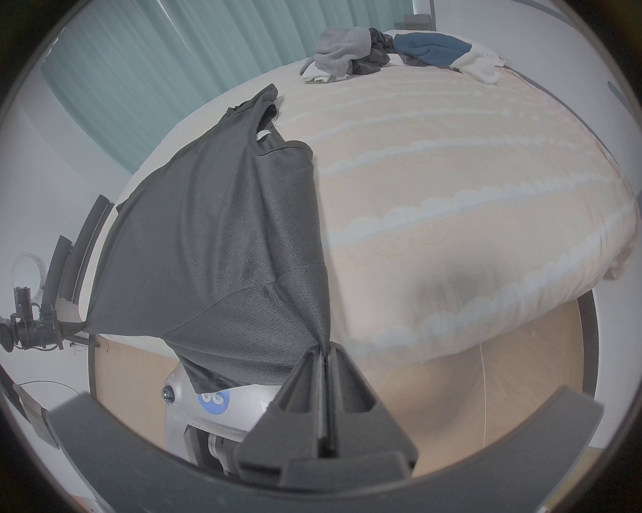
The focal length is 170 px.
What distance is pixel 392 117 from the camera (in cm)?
17.3

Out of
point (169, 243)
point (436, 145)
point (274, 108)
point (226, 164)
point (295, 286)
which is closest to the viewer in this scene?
point (295, 286)

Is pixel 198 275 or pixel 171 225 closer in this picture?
pixel 198 275

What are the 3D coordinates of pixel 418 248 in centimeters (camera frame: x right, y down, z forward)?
(6.6, -0.6, 10.7)

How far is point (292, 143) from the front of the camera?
153 mm

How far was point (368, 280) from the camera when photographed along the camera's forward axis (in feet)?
0.357

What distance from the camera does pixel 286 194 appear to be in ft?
0.433

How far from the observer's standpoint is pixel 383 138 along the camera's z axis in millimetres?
158

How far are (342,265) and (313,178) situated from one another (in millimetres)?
91

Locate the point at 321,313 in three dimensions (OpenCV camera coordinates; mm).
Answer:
(0, 32, 97)

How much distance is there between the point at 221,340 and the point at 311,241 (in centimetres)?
10.2

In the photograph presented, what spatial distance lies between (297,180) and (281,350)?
0.129 m

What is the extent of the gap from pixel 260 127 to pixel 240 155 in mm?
76

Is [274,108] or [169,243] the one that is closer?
[169,243]

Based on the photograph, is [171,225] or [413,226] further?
[171,225]

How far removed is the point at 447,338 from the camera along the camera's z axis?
9.6cm

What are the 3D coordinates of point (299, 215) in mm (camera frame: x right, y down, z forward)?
(-16, -30, 124)

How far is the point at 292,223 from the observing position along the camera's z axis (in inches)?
4.79

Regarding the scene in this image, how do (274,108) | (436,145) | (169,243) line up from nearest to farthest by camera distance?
(436,145) → (169,243) → (274,108)

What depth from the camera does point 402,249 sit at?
109 millimetres

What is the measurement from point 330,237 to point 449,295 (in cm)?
9.1

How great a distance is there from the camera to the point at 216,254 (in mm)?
142

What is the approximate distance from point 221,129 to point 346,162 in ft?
1.038
